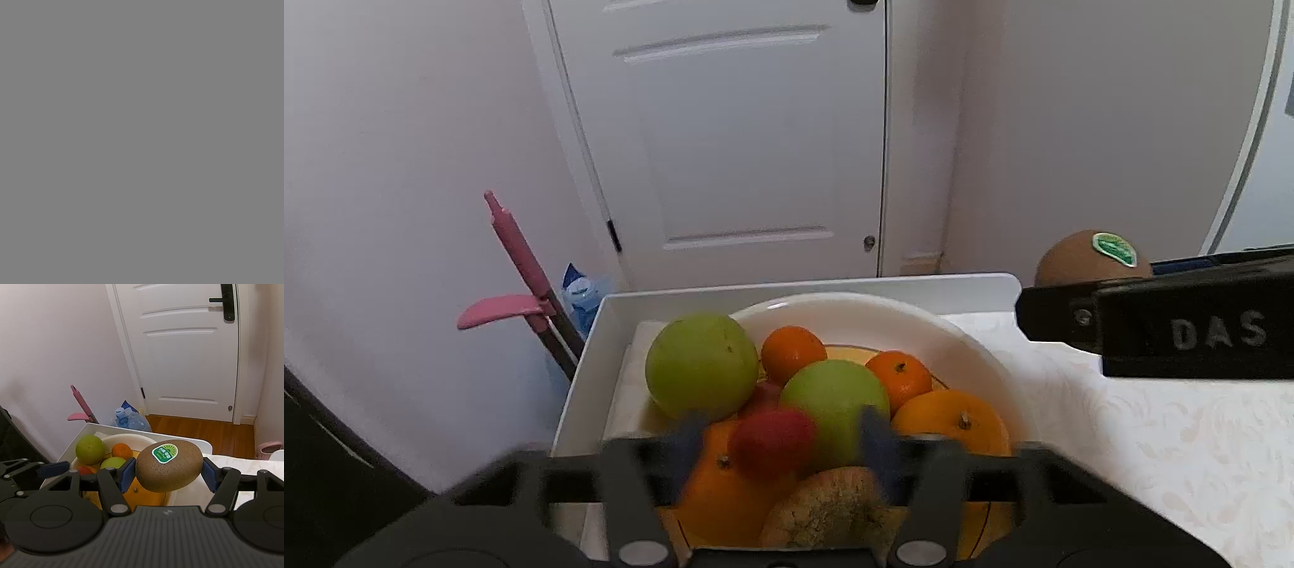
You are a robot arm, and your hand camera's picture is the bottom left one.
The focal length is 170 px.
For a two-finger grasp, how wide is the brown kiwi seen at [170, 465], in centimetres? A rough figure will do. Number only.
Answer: 5
